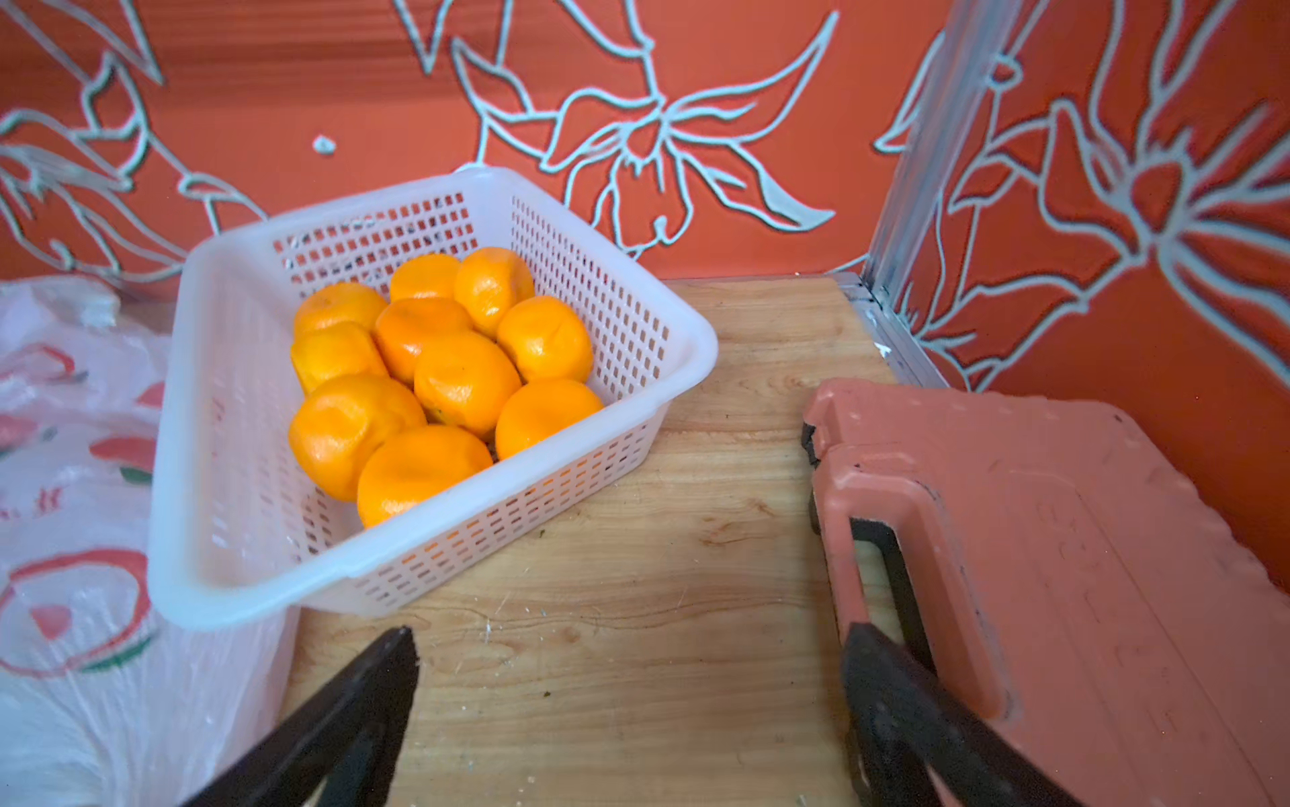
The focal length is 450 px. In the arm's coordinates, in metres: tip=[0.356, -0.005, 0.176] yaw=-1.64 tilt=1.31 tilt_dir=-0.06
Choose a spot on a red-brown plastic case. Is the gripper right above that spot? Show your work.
Red-brown plastic case: pixel (1047, 558)
Spot straight below the gripper: (653, 804)
Offset right in the image ~ 0.194 m
Offset up in the image ~ 0.078 m
Image right, in the arm's axes = (cos(yaw), sin(yaw)) = (cos(-1.64), sin(-1.64)) = (-0.069, -0.998)
Image up, in the arm's axes = (-sin(yaw), cos(yaw)) = (0.998, -0.069)
Move = offset right * image right + offset up * image up = 0.194 * (-0.069, -0.998) + 0.078 * (0.998, -0.069) = (0.064, -0.199) m
Goal = tip + move = (0.356, -0.005) + (0.064, -0.199) = (0.420, -0.204) m
Length of the move = sqrt(0.064**2 + (-0.199)**2) = 0.209 m
Lined up (within 0.02 m)? 0.209 >= 0.02, so no
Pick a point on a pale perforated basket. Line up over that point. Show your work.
Pale perforated basket: pixel (627, 314)
Spot straight below the gripper: (653, 804)
Offset right in the image ~ -0.009 m
Offset up in the image ~ 0.225 m
Image right, in the arm's axes = (cos(yaw), sin(yaw)) = (cos(-1.64), sin(-1.64)) = (-0.069, -0.998)
Image up, in the arm's axes = (-sin(yaw), cos(yaw)) = (0.998, -0.069)
Move = offset right * image right + offset up * image up = -0.009 * (-0.069, -0.998) + 0.225 * (0.998, -0.069) = (0.225, -0.007) m
Goal = tip + move = (0.356, -0.005) + (0.225, -0.007) = (0.581, -0.012) m
Length of the move = sqrt(0.225**2 + (-0.007)**2) = 0.225 m
Lined up already (within 0.02 m)? 0.225 >= 0.02, so no
